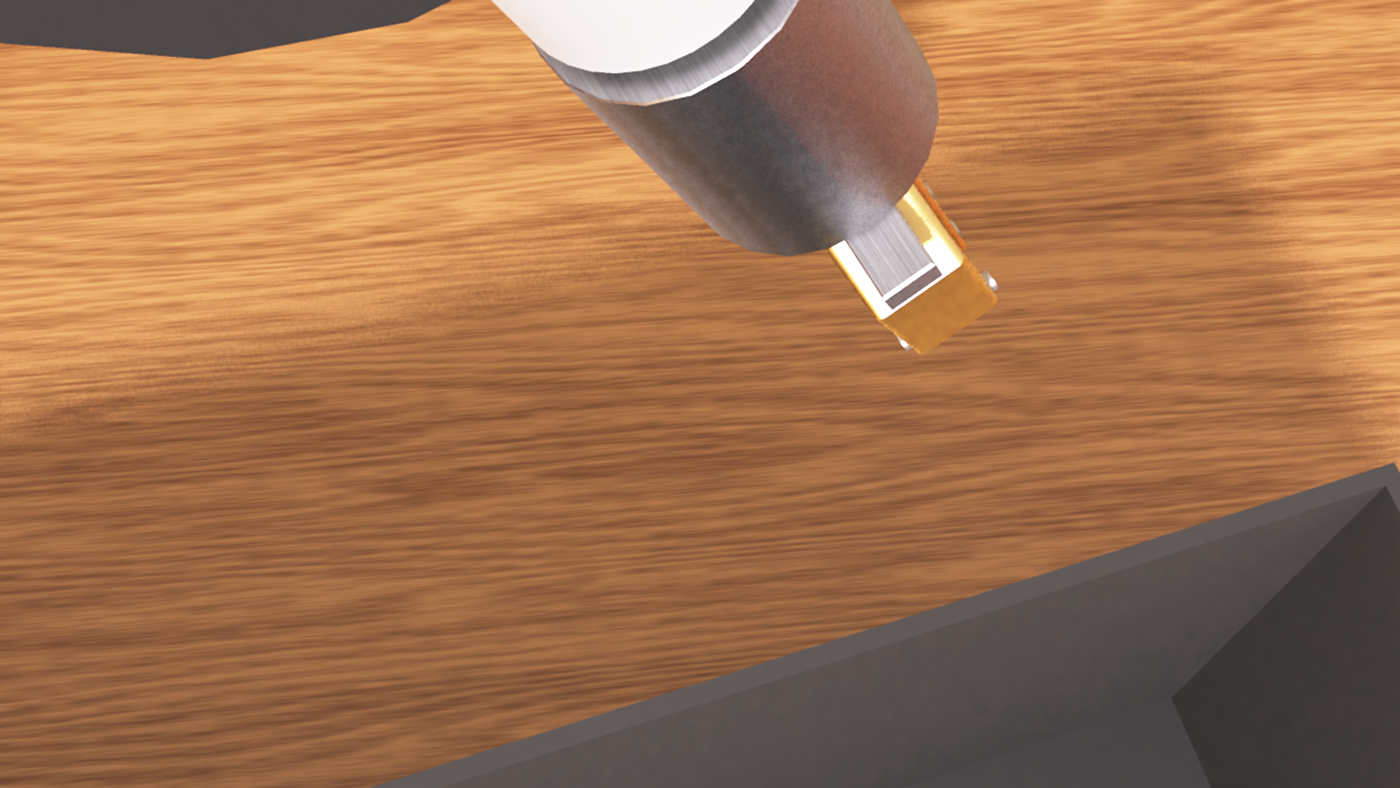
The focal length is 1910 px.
Comparing the surface at x=1197, y=476 and the surface at x=1179, y=552, the more distant object is the surface at x=1197, y=476.
Seen from the camera, the surface at x=679, y=216 lies at a depth of 61 centimetres.
Checking the surface at x=1223, y=564 against the surface at x=612, y=489, the one with less depth is the surface at x=1223, y=564.
